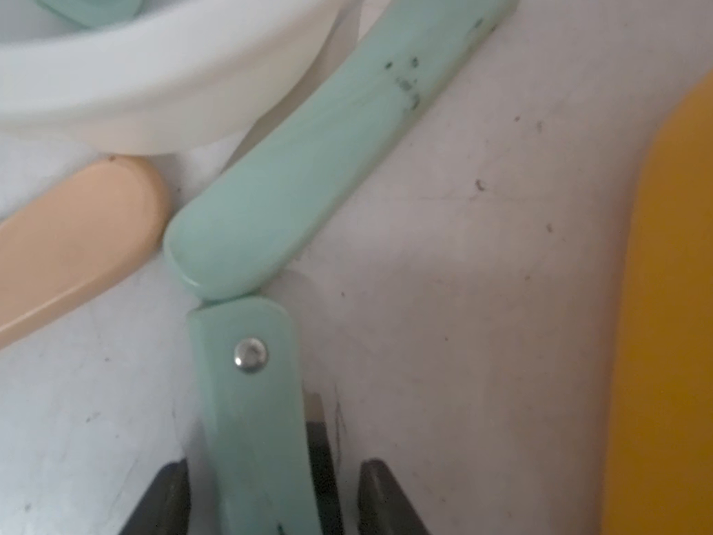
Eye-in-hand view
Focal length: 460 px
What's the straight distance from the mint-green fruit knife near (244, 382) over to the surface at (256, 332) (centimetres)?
1 cm
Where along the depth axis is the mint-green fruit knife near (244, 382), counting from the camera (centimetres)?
9 cm
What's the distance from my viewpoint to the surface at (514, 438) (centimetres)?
10 cm
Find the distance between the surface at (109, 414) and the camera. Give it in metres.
0.09 m
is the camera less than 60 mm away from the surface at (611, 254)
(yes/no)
No
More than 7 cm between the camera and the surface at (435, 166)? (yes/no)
Yes
